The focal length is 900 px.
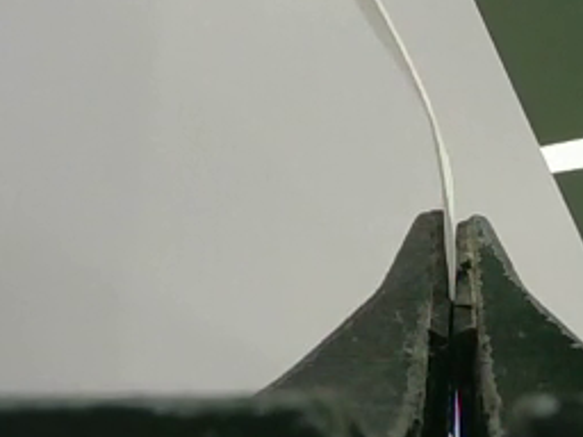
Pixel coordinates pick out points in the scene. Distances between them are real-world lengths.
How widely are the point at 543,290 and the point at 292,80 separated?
0.325 metres

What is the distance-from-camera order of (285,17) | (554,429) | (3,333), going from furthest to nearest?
(285,17), (3,333), (554,429)

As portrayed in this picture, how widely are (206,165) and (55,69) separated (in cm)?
13.6

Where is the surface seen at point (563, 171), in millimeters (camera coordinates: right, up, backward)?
(333, 56, -1061)

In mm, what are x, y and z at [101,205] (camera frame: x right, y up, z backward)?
(-142, 12, -727)

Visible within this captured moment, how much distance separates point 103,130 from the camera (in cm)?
73.1

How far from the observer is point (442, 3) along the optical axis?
0.854m

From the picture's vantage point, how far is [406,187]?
2.702 feet

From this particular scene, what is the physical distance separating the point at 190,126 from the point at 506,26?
0.468m

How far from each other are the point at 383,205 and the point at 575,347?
0.730m

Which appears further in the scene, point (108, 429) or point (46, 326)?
point (46, 326)

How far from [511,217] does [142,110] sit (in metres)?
0.365

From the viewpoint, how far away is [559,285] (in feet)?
2.890

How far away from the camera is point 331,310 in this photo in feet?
2.591

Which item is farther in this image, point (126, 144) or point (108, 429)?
point (126, 144)

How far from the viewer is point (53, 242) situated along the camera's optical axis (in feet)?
2.343

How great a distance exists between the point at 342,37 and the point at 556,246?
0.999 feet

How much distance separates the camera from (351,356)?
89 mm

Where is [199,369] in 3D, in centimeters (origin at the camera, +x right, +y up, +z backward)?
(-6.9, -11.8, -74.7)

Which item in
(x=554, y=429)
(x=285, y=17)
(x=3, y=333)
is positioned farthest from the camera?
(x=285, y=17)

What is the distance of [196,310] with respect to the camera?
2.460ft

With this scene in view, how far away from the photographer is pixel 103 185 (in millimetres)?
729

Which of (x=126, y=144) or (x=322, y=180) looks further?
(x=322, y=180)
